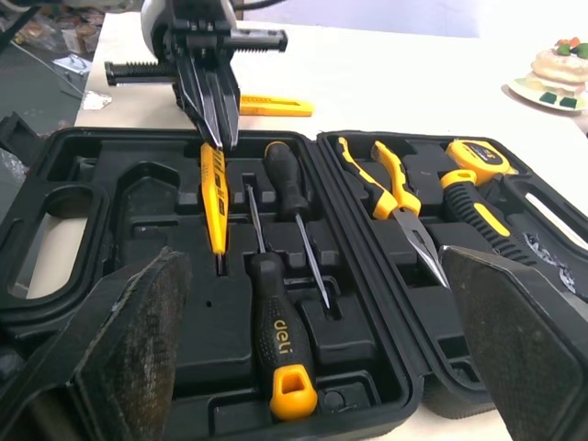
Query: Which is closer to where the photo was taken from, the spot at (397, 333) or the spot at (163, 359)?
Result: the spot at (163, 359)
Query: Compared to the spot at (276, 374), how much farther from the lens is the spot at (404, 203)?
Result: around 3.9 inches
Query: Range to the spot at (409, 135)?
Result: around 12.6 inches
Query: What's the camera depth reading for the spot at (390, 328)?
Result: around 6.7 inches
